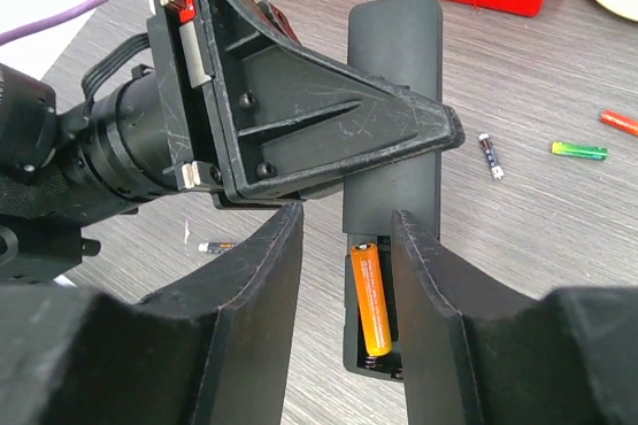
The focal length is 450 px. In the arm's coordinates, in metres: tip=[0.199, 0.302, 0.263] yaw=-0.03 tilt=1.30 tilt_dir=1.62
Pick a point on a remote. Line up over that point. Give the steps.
Remote: at (394, 62)
Where the gripper would land: (365, 240)
Error right in the picture ≈ 0.017 m
Error up in the picture ≈ 0.064 m
Picture right, in the arm's axes = (cos(yaw), sin(yaw)) = (cos(-0.03), sin(-0.03)) = (1.000, -0.030)
Picture up, in the arm's axes = (-sin(yaw), cos(yaw)) = (0.030, 1.000)
Move = error right × picture right + error up × picture up = 0.017 × (1.000, -0.030) + 0.064 × (0.030, 1.000) = (0.019, 0.063) m
Goal = tip + move = (0.199, 0.302) + (0.019, 0.063) = (0.218, 0.365) m
Distance to move = √(0.019² + 0.063²) = 0.066 m
Lined up before moving (within 0.02 m)? 0.066 ≥ 0.02, so no
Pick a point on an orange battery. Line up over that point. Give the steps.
Orange battery: at (371, 296)
Where the gripper would land: (365, 240)
Error right in the picture ≈ 0.002 m
Error up in the picture ≈ -0.021 m
Picture right, in the arm's axes = (cos(yaw), sin(yaw)) = (cos(-0.03), sin(-0.03)) = (1.000, -0.030)
Picture up, in the arm's axes = (-sin(yaw), cos(yaw)) = (0.030, 1.000)
Move = error right × picture right + error up × picture up = 0.002 × (1.000, -0.030) + (-0.021) × (0.030, 1.000) = (0.001, -0.021) m
Goal = tip + move = (0.199, 0.302) + (0.001, -0.021) = (0.200, 0.281) m
Distance to move = √(0.001² + (-0.021)²) = 0.021 m
Lined up before moving (within 0.02 m)? 0.021 ≥ 0.02, so no
